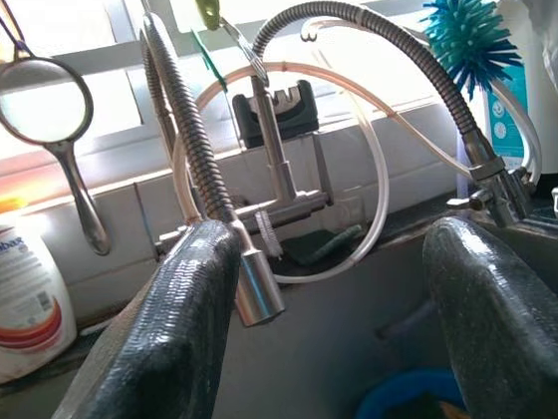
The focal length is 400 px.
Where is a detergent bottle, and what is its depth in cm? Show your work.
Pixel: (25, 295)
Edges: (30, 225), (30, 372)
Apparent size = 372 − 225 = 147 px
Real size ≈ 12.5 cm
Distance from the camera = focal length × real size / apparent size = 400 × 12.5 / 147 = 34.0 cm
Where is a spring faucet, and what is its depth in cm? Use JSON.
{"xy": [198, 169], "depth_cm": 20.1}
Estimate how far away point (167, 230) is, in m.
0.408
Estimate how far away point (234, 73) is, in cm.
36.6
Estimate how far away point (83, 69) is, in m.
0.375
